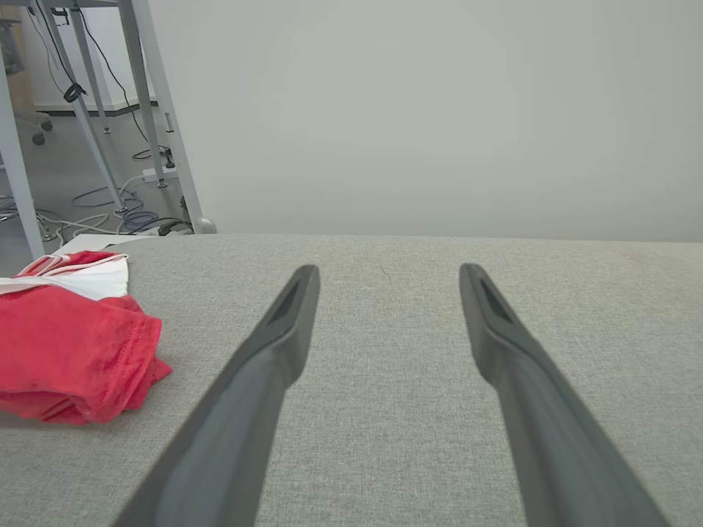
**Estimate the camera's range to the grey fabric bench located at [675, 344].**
about 285 millimeters

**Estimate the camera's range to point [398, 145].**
about 621 millimeters

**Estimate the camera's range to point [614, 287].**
about 356 millimeters

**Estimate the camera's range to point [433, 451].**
about 226 millimeters

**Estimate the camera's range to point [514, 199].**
about 645 millimeters

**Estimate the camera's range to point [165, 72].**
about 611 millimeters

